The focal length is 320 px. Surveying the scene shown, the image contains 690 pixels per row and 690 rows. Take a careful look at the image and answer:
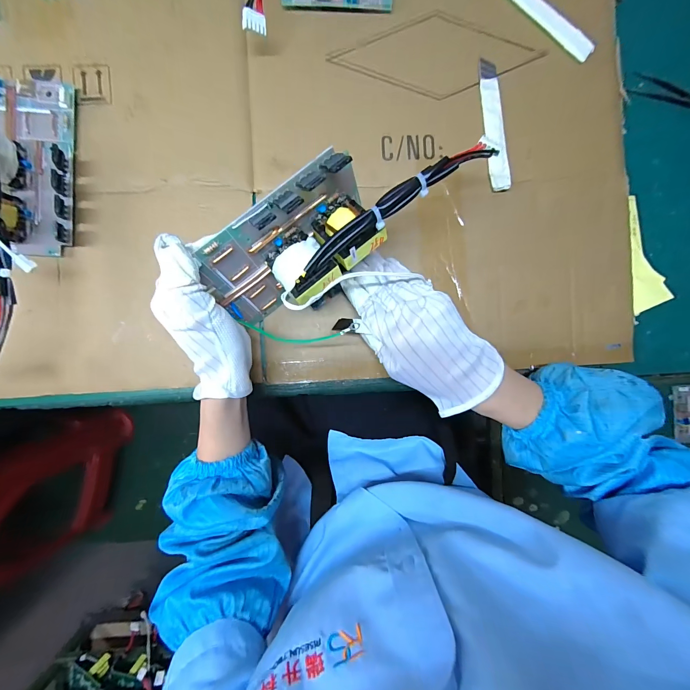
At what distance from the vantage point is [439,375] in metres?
0.28

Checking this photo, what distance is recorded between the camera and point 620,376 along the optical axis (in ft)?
0.99

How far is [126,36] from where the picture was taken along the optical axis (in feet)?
1.07

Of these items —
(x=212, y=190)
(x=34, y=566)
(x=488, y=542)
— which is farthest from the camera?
(x=34, y=566)

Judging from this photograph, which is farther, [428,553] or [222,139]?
[222,139]

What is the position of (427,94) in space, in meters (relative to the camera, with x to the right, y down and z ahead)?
(0.088, -0.268, 0.345)

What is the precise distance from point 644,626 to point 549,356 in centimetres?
23.3

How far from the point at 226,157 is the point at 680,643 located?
47.1cm

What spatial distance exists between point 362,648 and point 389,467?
8.54 inches

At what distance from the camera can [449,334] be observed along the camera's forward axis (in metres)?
0.29

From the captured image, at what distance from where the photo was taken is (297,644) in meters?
0.21

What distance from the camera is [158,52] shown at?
32.8 cm

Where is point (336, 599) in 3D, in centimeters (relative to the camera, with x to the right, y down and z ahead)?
(-0.6, 18.4, 23.3)

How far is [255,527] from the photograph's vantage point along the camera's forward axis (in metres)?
0.29

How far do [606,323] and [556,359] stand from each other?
0.07 meters

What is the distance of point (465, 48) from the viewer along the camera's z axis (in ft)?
1.12

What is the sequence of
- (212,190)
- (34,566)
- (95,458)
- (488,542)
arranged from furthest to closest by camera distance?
(34,566) → (95,458) → (212,190) → (488,542)

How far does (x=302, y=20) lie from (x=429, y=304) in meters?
0.32

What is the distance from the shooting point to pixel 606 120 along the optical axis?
35.2cm

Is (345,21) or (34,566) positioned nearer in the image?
(345,21)

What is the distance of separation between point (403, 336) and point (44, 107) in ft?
1.33

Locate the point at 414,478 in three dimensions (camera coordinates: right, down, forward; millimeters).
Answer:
(86, 166, 401)

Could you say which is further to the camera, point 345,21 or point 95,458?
point 95,458
